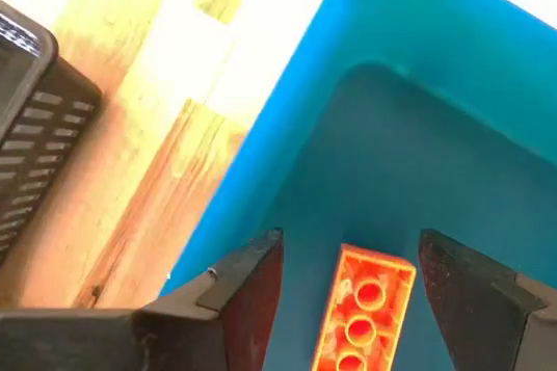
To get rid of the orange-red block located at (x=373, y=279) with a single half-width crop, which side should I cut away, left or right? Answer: right
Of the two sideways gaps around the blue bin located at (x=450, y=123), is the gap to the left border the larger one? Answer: yes
